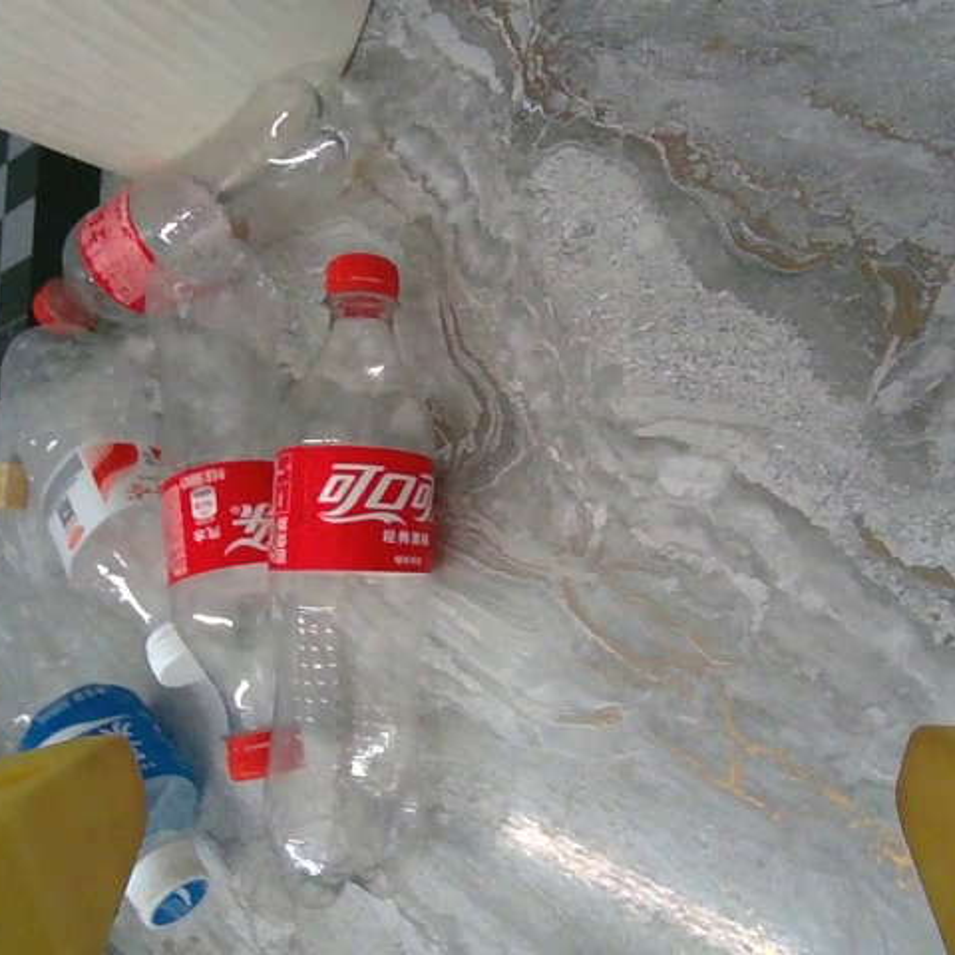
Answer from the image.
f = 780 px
[request] Which has the larger distance to the camera, the red label at (x=349, y=506) or the black-and-white checkerboard at (x=0, y=203)?
[reply] The black-and-white checkerboard.
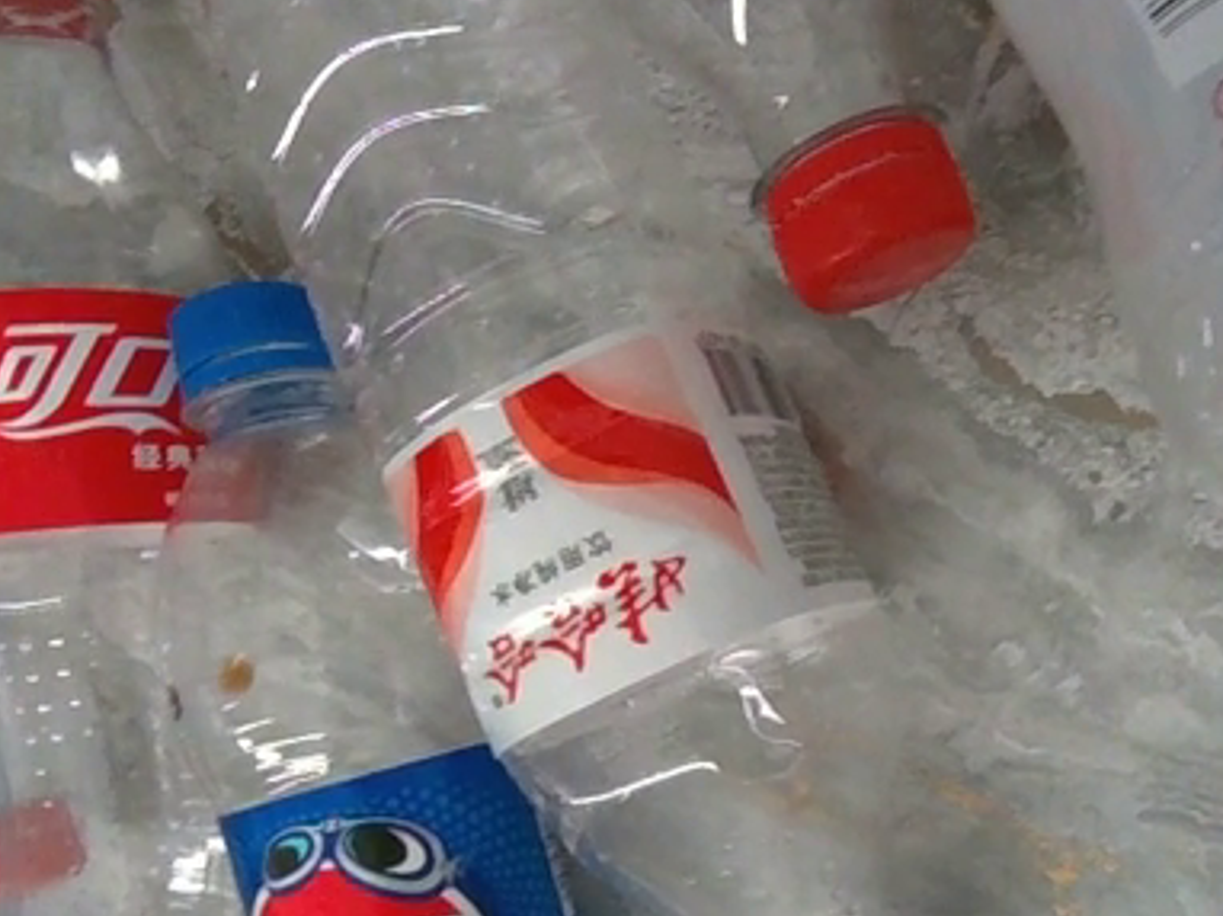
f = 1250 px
[request] Which has the larger distance to the camera, the red cap at (x=872, y=216) or the blue cap at (x=238, y=328)?
[reply] The blue cap.
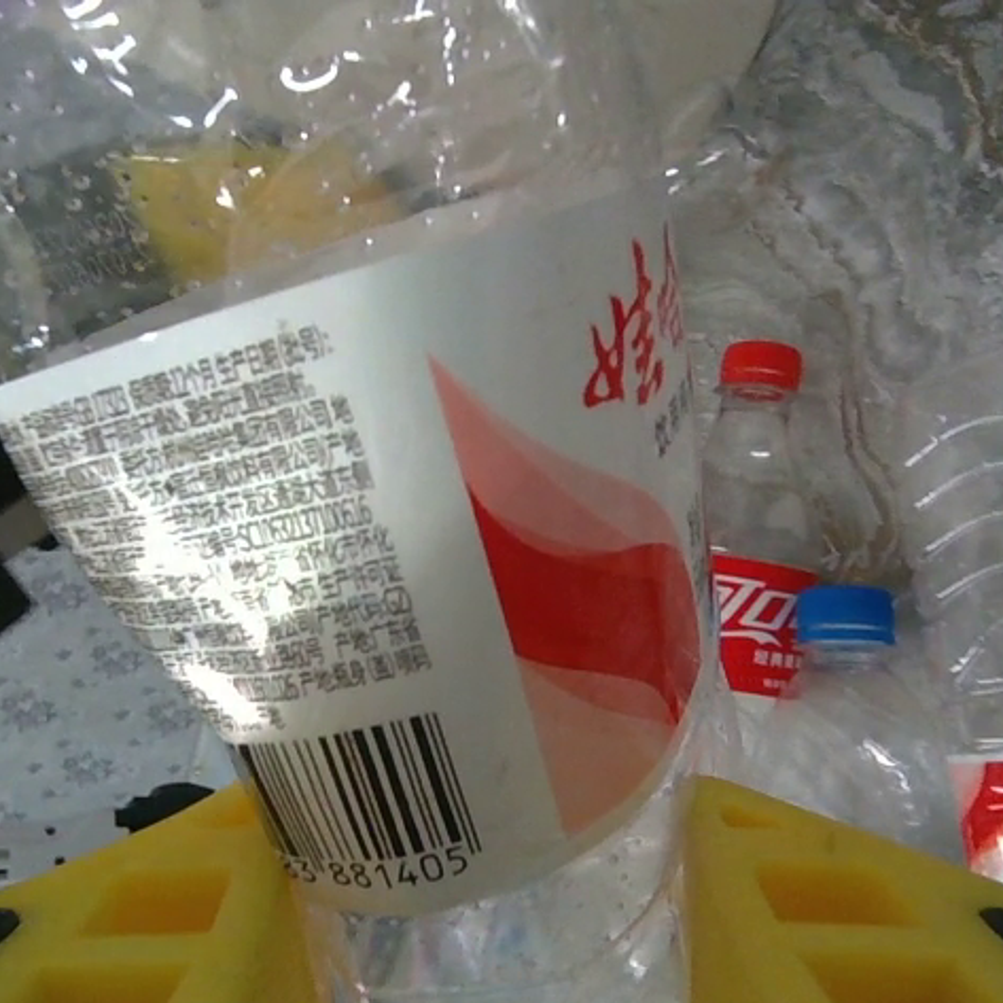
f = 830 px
[request] Which has the larger distance to the camera, the blue cap at (x=834, y=613) or the red cap at (x=753, y=361)?
[reply] The red cap.
